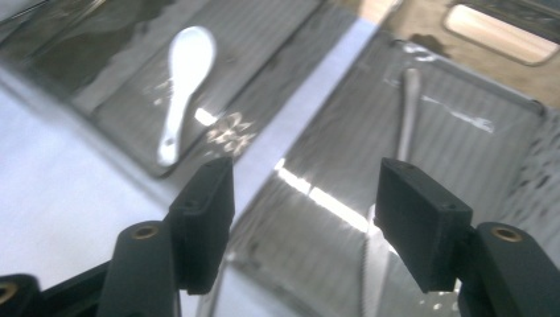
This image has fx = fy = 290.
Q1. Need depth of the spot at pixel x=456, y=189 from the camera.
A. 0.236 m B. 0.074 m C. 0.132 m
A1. A

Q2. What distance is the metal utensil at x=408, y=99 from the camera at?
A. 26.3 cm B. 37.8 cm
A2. A

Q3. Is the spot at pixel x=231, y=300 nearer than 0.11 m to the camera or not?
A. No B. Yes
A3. A

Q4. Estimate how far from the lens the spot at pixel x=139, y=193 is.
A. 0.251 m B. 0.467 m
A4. A

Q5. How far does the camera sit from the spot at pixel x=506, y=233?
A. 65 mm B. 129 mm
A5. A

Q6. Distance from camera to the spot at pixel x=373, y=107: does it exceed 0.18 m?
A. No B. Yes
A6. B

